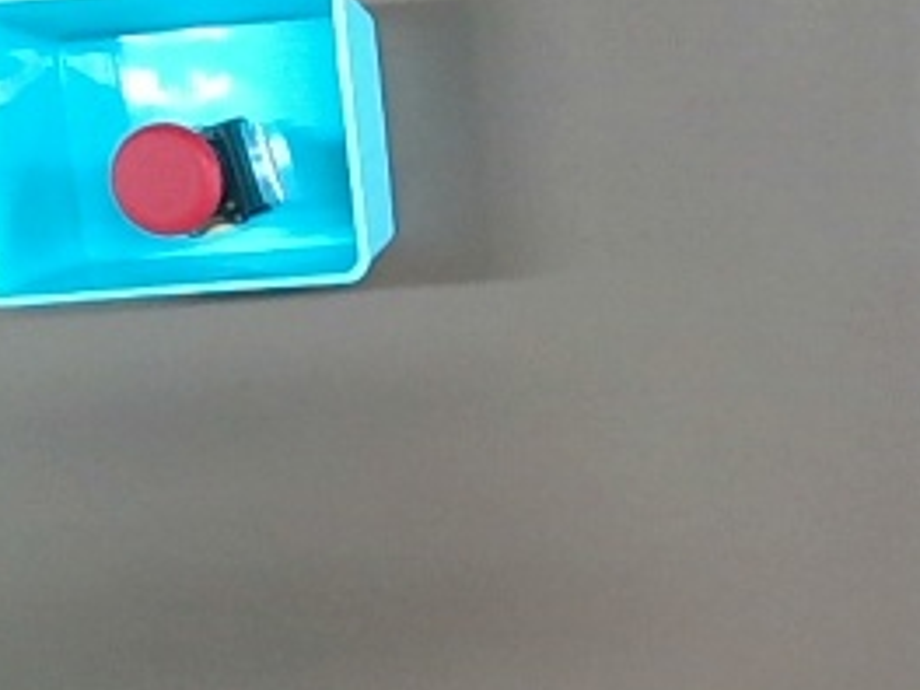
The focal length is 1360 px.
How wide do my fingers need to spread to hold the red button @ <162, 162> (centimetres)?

Around 3.7 cm

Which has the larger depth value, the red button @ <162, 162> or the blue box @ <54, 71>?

The blue box

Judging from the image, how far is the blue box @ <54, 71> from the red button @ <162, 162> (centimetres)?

Around 11.0 cm

